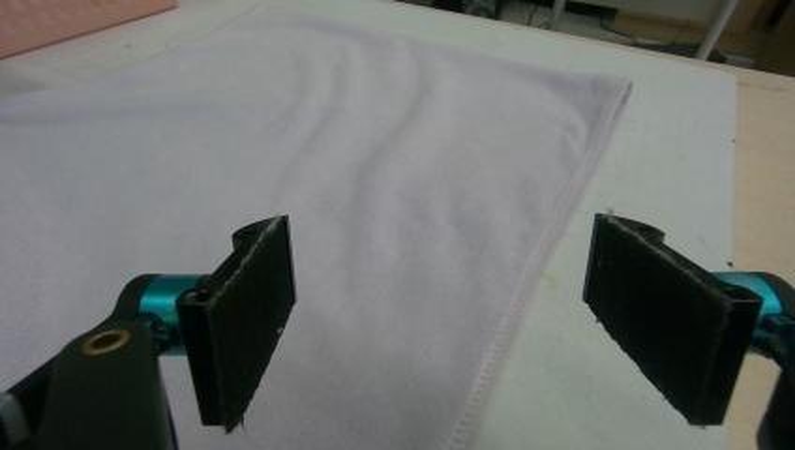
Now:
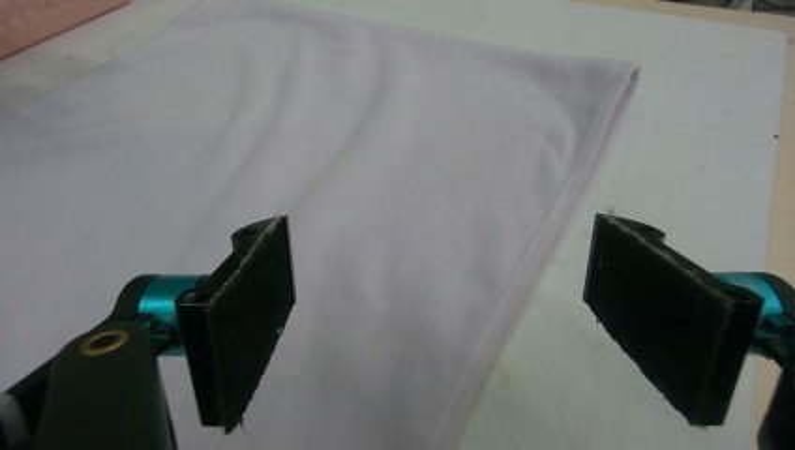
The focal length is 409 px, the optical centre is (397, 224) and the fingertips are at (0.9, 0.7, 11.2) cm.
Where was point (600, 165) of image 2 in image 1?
[608, 149]
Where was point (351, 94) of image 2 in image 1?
[398, 88]
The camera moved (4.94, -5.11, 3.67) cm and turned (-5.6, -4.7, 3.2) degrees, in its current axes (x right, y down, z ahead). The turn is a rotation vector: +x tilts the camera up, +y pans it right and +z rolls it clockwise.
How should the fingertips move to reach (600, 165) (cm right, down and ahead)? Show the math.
Match in image 1: (608, 149)
Lens distortion: small
Corrected for the turn = (608, 149) rotated by (5.6, 4.7, -3.2) degrees = (652, 88)
Shift in y = 88 − 165 = -77 px
Pixels from centre = 88 − 224 = -136 px
Depth = (focal length × move down − pixels from centre × move ahead) / shift = (409 × (-5.11) − (-136) × 3.67) / (-77) = (-2089.99 − (-499.12)) / (-77) = -1590.87 / (-77) = 20.7 cm
Right of the camera = (x − centre x) × depth / focal length = (600 − 397) × 20.7 / 409 = 10.3 cm
Down from the camera = (y − centre y) × depth / focal length = (165 − 224) × 20.7 / 409 = -3.0 cm
Offset = (right, down, depth) − fingertips = (10.3, -3.0, 20.7) − (0.9, 0.7, 11.2) = (9.4, -3.7, 9.5) cm
If I closed now, would that point be between the fingertips? no
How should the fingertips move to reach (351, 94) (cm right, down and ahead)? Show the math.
Match in image 1: (398, 88)
Lens distortion: small
Corrected for the turn = (398, 88) rotated by (5.6, 4.7, -3.2) degrees = (423, 41)
Shift in x = 423 − 351 = 72 px
Pixels from centre = 423 − 397 = 26 px
Depth = (focal length × move right − pixels from centre × move ahead) / shift = (409 × 4.94 − 26 × 3.67) / 72 = (2020.46 − 95.42) / 72 = 1925.04 / 72 = 26.7 cm
Right of the camera = (x − centre x) × depth / focal length = (351 − 397) × 26.7 / 409 = -3.0 cm
Down from the camera = (y − centre y) × depth / focal length = (94 − 224) × 26.7 / 409 = -8.5 cm
Offset = (right, down, depth) − fingertips = (-3.0, -8.5, 26.7) − (0.9, 0.7, 11.2) = (-3.9, -9.2, 15.5) cm
If I closed now, would that point be between the fingertips? no
